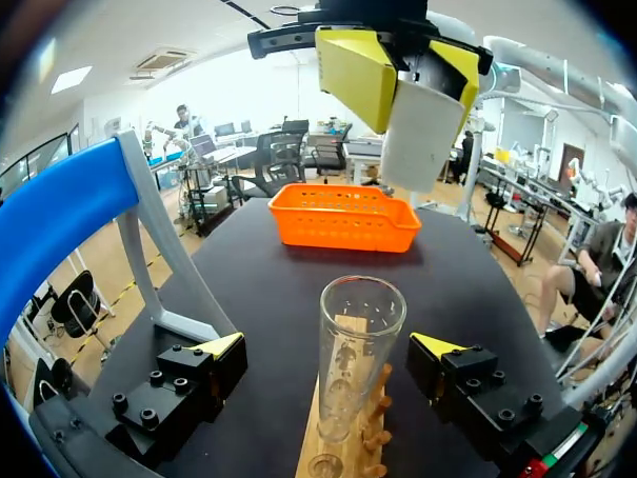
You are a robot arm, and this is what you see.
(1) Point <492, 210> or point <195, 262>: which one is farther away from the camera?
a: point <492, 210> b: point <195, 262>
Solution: a
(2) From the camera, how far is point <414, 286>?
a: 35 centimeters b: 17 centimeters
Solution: a
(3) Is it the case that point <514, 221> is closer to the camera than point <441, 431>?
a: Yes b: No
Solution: b
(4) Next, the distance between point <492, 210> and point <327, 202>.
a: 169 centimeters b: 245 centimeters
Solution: b
